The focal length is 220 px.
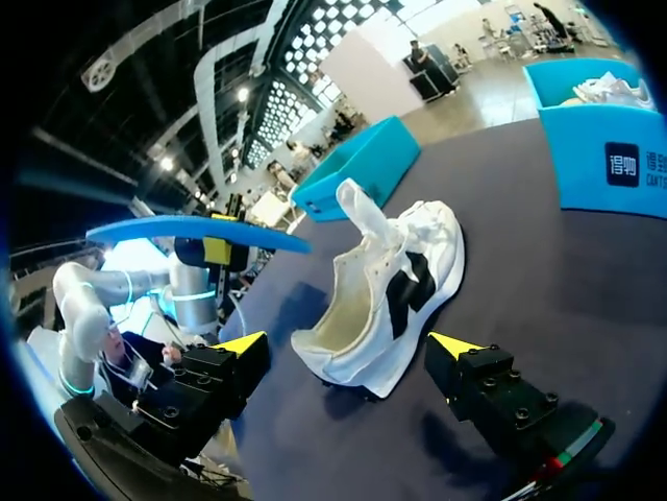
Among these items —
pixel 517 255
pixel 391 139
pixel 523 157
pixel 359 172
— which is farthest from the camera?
pixel 391 139

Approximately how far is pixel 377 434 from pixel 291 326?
329 millimetres

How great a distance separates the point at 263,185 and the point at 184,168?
2846 mm

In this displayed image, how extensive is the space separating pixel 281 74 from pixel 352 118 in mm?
2810

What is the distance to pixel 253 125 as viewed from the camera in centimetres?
620.6

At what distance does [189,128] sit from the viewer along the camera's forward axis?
4241mm

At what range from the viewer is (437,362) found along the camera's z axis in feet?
0.298

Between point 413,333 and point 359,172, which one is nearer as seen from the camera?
point 413,333

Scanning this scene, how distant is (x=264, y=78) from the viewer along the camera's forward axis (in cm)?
493.8

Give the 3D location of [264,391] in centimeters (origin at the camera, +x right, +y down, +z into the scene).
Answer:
(-17.6, 28.3, 37.2)

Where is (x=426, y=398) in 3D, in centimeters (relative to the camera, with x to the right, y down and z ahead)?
(8.3, 15.0, 18.7)

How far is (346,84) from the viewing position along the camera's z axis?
4549 millimetres

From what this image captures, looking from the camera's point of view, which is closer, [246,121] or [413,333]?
[413,333]

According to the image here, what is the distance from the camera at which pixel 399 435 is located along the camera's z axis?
0.566 ft

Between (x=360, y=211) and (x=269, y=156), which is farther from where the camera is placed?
(x=269, y=156)

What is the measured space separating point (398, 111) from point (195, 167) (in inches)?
252.72

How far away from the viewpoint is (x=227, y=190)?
250.45 inches

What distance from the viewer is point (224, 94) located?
4.363 meters

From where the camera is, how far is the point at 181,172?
5162mm

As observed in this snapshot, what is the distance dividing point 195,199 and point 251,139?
9.282 feet

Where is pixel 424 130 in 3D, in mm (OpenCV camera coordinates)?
(1280, -2107, 3091)

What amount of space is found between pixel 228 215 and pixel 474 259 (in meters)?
0.327

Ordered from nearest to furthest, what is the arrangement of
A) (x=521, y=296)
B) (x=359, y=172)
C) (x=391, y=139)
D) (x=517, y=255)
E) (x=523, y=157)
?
(x=521, y=296) → (x=517, y=255) → (x=523, y=157) → (x=359, y=172) → (x=391, y=139)
